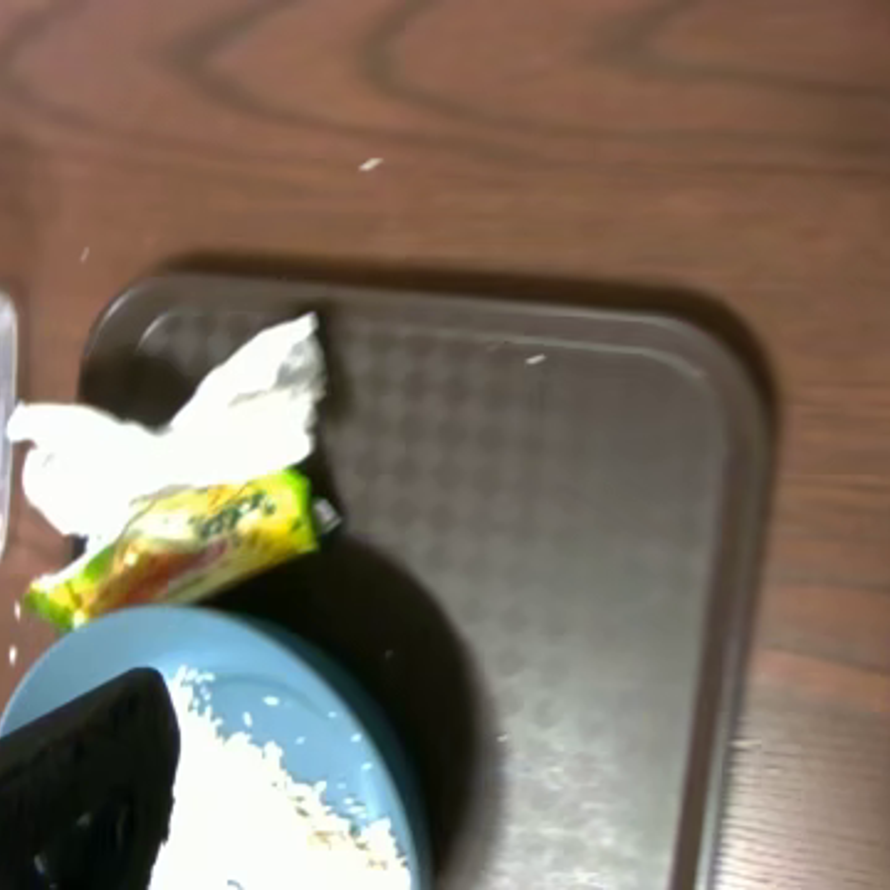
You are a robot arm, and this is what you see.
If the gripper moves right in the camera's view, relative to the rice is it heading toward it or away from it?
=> away from it
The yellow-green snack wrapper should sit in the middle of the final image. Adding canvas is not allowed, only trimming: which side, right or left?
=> right
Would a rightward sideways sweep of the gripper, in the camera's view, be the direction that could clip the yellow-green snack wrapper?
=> no
